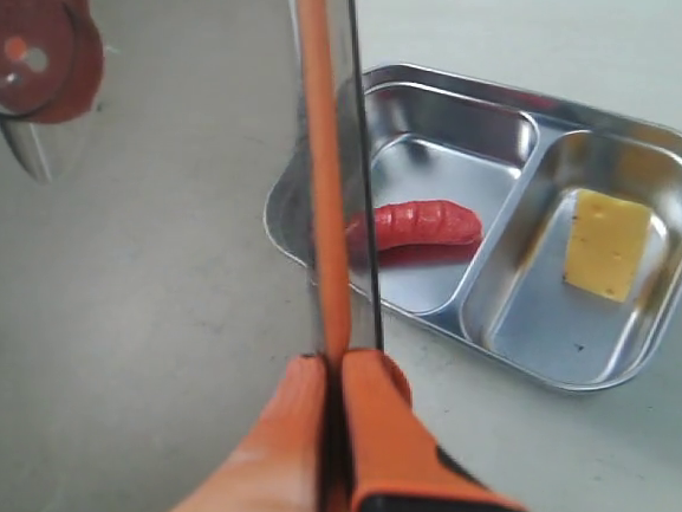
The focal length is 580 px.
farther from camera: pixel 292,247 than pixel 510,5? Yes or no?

No

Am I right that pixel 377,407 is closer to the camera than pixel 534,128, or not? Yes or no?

Yes

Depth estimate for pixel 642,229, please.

28.6 cm

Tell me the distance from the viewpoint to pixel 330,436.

9.9 cm

